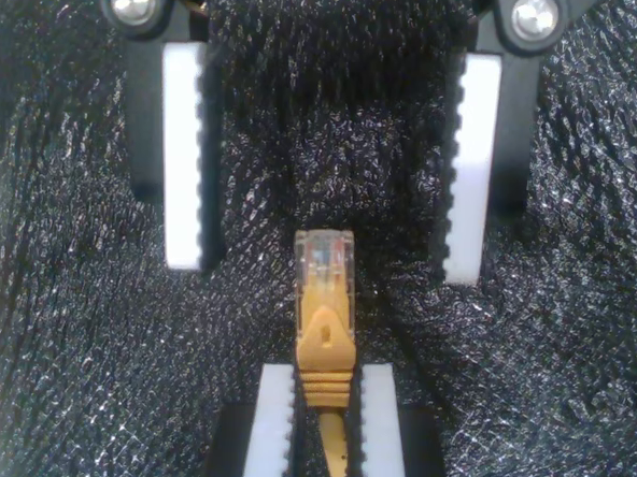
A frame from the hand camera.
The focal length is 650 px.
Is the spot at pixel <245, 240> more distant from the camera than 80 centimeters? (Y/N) N
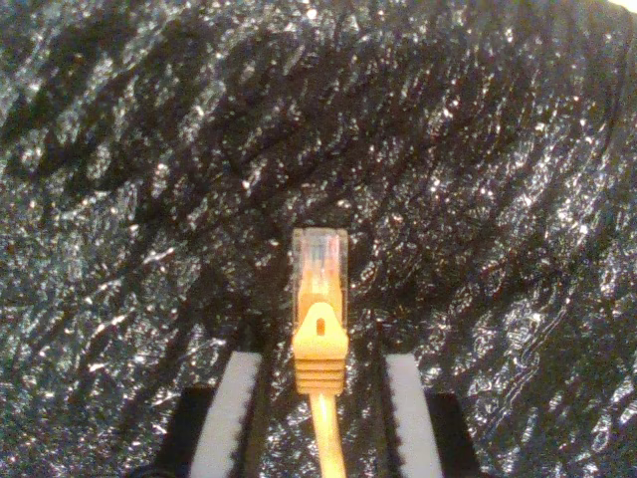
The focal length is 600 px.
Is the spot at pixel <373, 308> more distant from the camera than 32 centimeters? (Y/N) N
